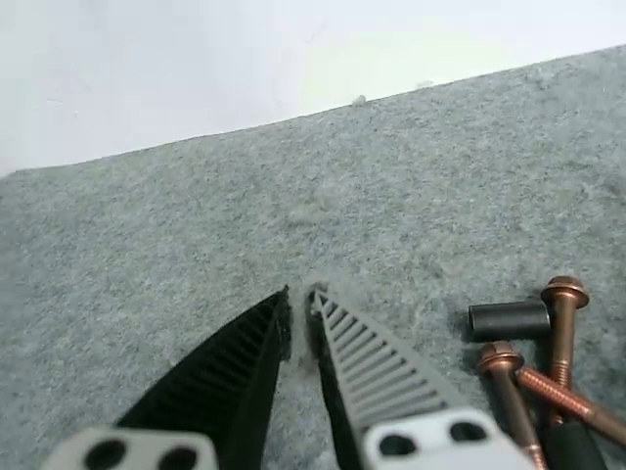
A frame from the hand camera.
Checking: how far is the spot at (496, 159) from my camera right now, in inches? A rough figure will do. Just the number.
13
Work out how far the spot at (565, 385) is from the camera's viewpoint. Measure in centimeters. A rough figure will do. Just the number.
19
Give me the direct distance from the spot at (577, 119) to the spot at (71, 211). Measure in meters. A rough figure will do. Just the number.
0.44
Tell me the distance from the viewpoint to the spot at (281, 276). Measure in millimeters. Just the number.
288
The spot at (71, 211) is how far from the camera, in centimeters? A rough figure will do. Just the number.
42
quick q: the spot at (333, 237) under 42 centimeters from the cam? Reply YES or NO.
YES
